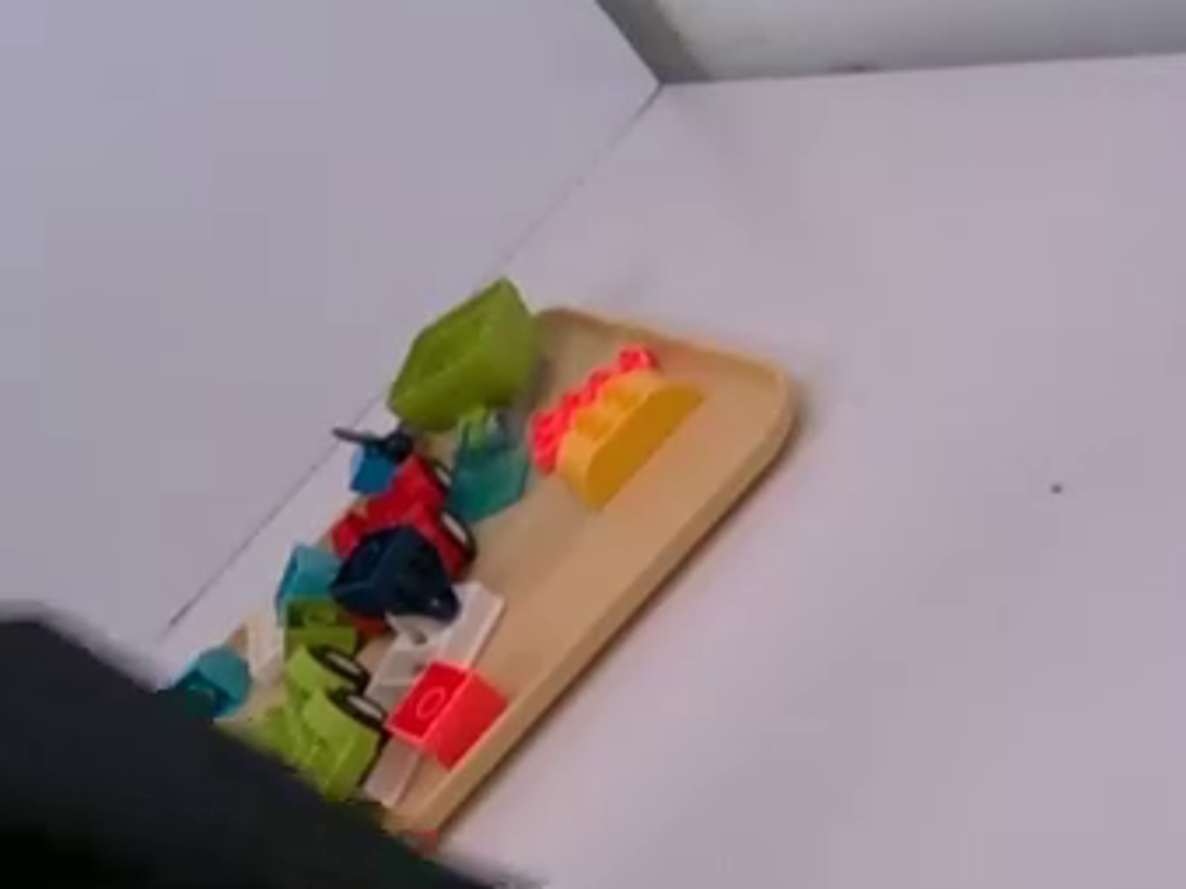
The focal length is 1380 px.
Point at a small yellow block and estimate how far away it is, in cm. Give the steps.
Pixel: (631, 414)
Opposite edges: (569, 482), (665, 380)
Size in pixels = sqrt((665 - 569)^2 + (482 - 380)^2) = 140 px
True size: about 5.5 cm
Depth = focal length * true size / size in pixels = 1380 * 5.5 / 140 = 54.2 cm
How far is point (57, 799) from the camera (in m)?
0.107
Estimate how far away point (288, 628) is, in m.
0.599
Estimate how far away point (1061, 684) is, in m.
0.337
